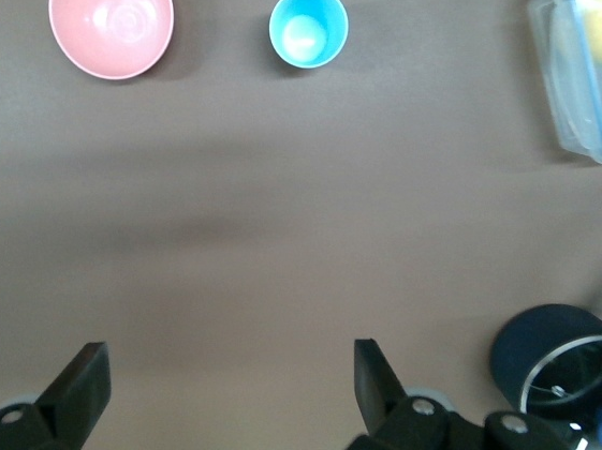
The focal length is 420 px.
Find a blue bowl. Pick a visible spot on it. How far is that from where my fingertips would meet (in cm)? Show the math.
Where the fingertips would meet: pixel (233, 345), depth ≈ 16.4 cm
Blue bowl: pixel (309, 24), depth ≈ 47.8 cm
Forward = object depth − fingertip depth = 47.8 − 16.4 = 31.4 cm
Right of the fingertips ≈ 6.7 cm
Down from the fingertips ≈ -25.7 cm
Straight-line distance = √(forward² + right² + down²) = √(31.4² + 6.7² + (-25.7)²) = 41.1 cm
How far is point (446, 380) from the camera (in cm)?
58.2
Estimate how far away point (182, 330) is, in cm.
58.3
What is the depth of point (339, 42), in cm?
43.8
